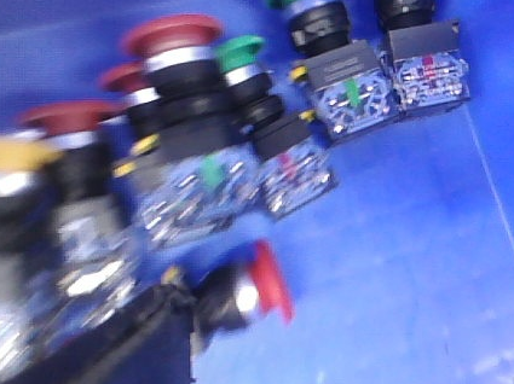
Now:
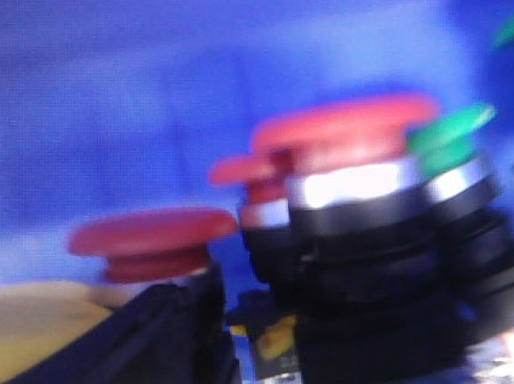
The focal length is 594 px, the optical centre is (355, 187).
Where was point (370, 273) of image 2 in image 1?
[188, 103]
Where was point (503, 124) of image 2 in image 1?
[280, 55]
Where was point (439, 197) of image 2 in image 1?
[233, 82]
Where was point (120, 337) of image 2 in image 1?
on the gripper
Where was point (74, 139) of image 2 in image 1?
[9, 76]
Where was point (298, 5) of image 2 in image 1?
out of view
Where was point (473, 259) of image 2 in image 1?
[257, 115]
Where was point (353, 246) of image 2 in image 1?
[178, 90]
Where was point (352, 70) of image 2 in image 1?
hidden
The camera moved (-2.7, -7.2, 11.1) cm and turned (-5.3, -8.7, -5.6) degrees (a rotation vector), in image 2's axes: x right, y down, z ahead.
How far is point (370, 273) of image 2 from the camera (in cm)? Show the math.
Same point in image 1: (188, 103)
Lens distortion: small
Corrected for the turn = (188, 103) rotated by (5.3, 8.7, 5.6) degrees = (291, 38)
Shift in y = 38 - 273 = -235 px
Pixels from centre = 38 - 187 = -149 px
Depth = (focal length × move down - pixels from centre × move ahead) / shift = (594 × (-7.2) - (-149) × 11.1) / (-235) = (-4276.8 - (-1653.9)) / (-235) = -2622.9 / (-235) = 11.2 cm
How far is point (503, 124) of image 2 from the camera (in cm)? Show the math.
Same point in image 1: (280, 55)
Lens distortion: small
Corrected for the turn = (280, 55) rotated by (5.3, 8.7, 5.6) degrees = (386, -6)
Shift in y = -6 - 124 = -130 px
Pixels from centre = -6 - 187 = -193 px
Depth = (focal length × move down - pixels from centre × move ahead) / shift = (594 × (-7.2) - (-193) × 11.1) / (-130) = (-4276.8 - (-2142.3)) / (-130) = -2134.5 / (-130) = 16.4 cm
